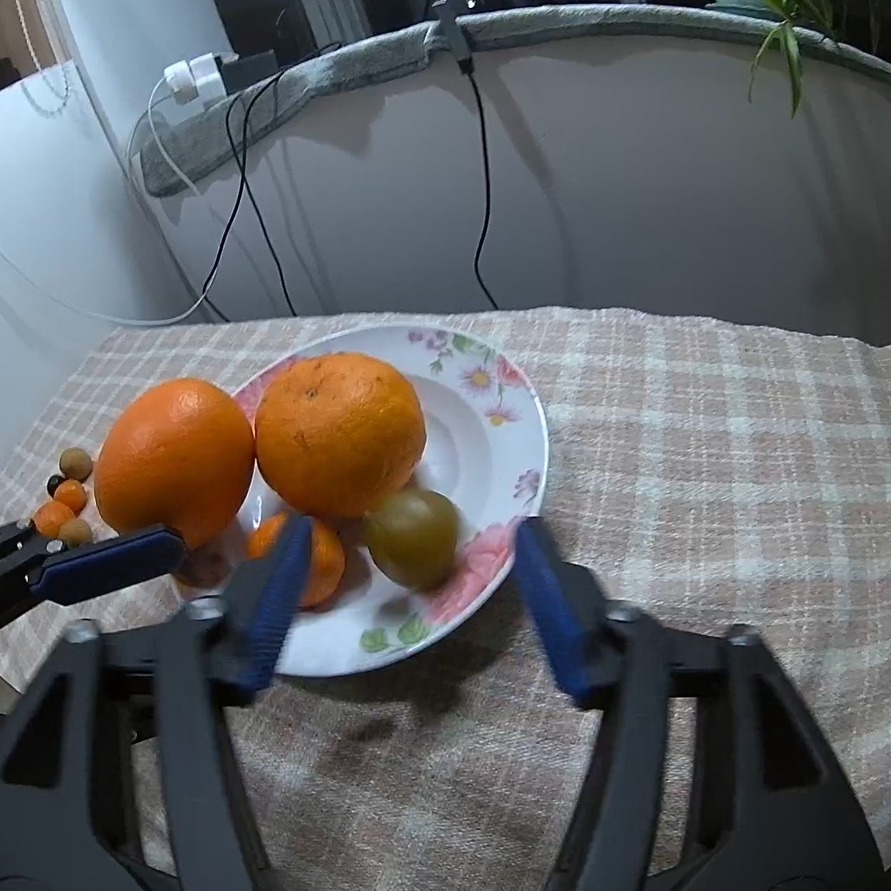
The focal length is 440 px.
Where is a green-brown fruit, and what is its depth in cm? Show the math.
Position in the image: (412, 537)
Edge pixels: (381, 570), (457, 507)
Size in the image = √((457 - 381)² + (570 - 507)²) = 99 px
True size ≈ 3.5 cm
Distance from the camera = focal length × true size / size in the image = 440 × 3.5 / 99 = 15.6 cm
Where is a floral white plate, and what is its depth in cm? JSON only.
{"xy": [479, 426], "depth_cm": 18.9}
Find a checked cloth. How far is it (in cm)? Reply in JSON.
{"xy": [730, 461], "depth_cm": 15.9}
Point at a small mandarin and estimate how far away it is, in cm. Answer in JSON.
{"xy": [325, 562], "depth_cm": 14.8}
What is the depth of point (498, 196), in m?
0.360
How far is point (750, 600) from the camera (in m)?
0.116
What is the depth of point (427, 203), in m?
0.391
